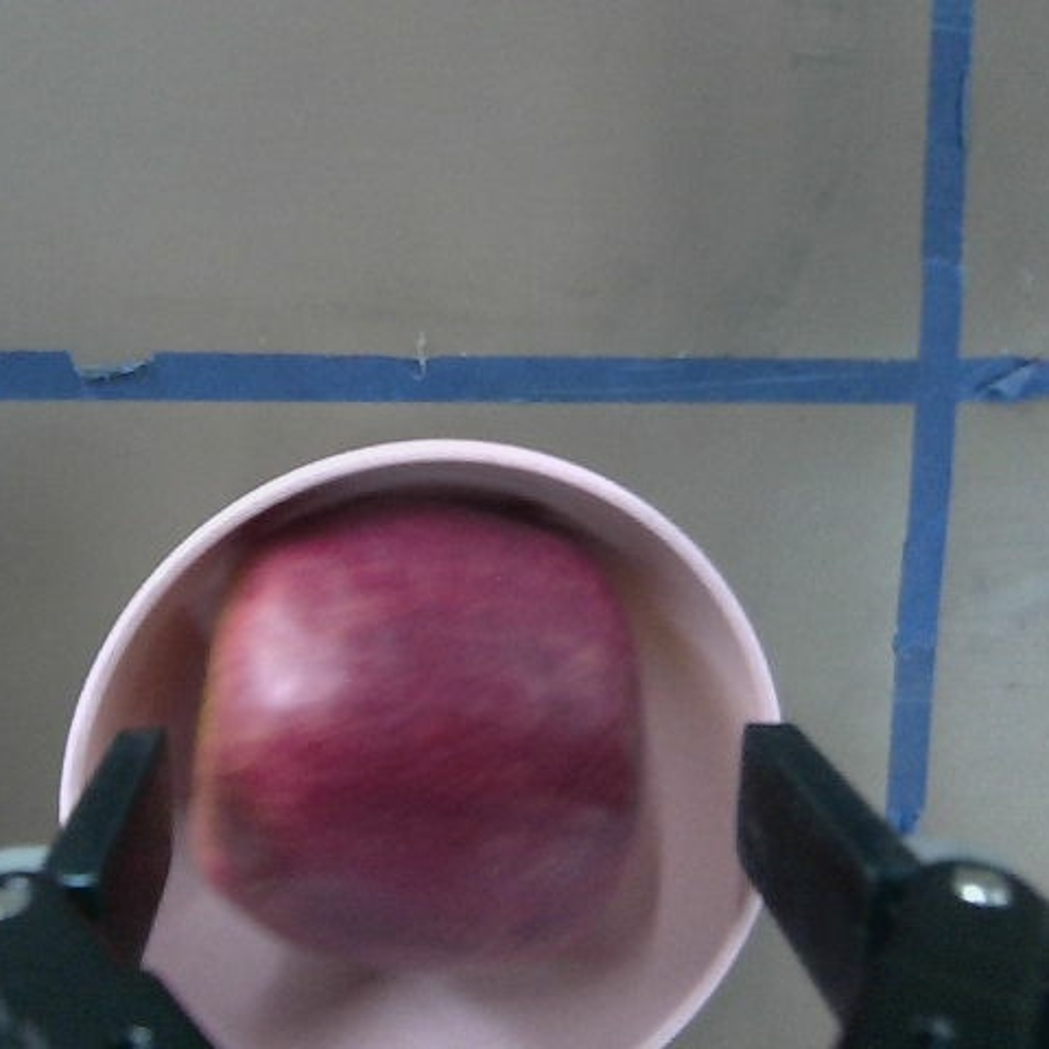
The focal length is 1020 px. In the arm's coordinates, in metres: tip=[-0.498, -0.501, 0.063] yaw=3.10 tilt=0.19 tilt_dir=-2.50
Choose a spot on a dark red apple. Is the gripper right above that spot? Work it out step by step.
Dark red apple: at (414, 724)
Spot straight below the gripper: (452, 768)
Offset right in the picture ≈ -0.007 m
Offset up in the picture ≈ 0.009 m
Picture right, in the arm's axes = (cos(yaw), sin(yaw)) = (cos(3.10), sin(3.10)) = (-0.999, 0.042)
Picture up, in the arm's axes = (-sin(yaw), cos(yaw)) = (-0.042, -0.999)
Move = offset right · picture right + offset up · picture up = -0.007 · (-0.999, 0.042) + 0.009 · (-0.042, -0.999) = (0.007, -0.009) m
Goal = tip + move = (-0.498, -0.501) + (0.007, -0.009) = (-0.491, -0.510) m
Length of the move = √(0.007² + (-0.009)²) = 0.011 m
Lined up (within 0.02 m)? 0.011 < 0.02, so yes
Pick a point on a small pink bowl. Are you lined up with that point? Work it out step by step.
Small pink bowl: at (123, 678)
Spot straight below the gripper: (452, 768)
Offset right in the picture ≈ -0.052 m
Offset up in the picture ≈ 0.014 m
Picture right, in the arm's axes = (cos(yaw), sin(yaw)) = (cos(3.10), sin(3.10)) = (-0.999, 0.042)
Picture up, in the arm's axes = (-sin(yaw), cos(yaw)) = (-0.042, -0.999)
Move = offset right · picture right + offset up · picture up = -0.052 · (-0.999, 0.042) + 0.014 · (-0.042, -0.999) = (0.051, -0.016) m
Goal = tip + move = (-0.498, -0.501) + (0.051, -0.016) = (-0.447, -0.517) m
Length of the move = √(0.051² + (-0.016)²) = 0.053 m
Lined up (within 0.02 m)? 0.053 ≥ 0.02, so no
